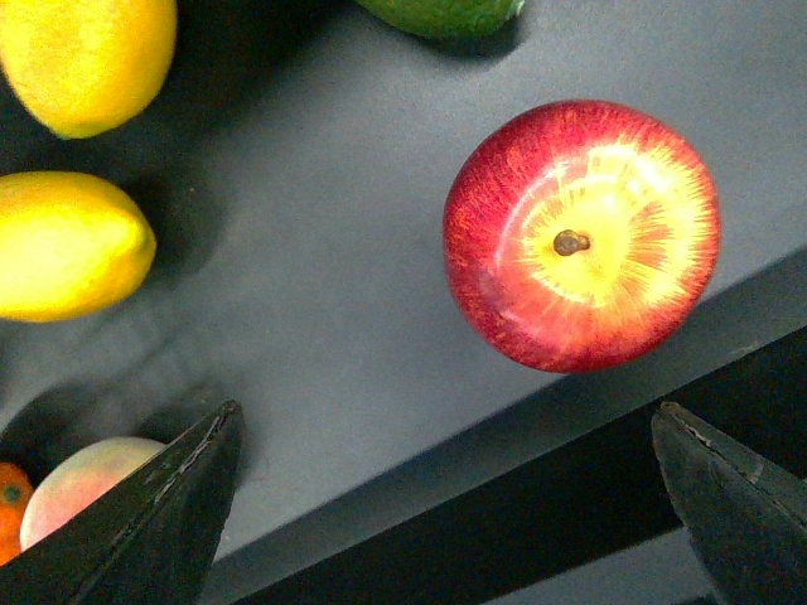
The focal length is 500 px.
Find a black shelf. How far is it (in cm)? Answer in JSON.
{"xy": [329, 290], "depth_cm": 23.7}
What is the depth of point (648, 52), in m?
0.185
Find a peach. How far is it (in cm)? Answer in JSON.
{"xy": [76, 484], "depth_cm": 23.2}
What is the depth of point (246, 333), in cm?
25.3
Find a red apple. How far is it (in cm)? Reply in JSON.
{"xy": [580, 232], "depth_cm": 12.1}
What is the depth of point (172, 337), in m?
0.262
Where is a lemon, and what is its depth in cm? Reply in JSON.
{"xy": [67, 246], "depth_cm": 19.6}
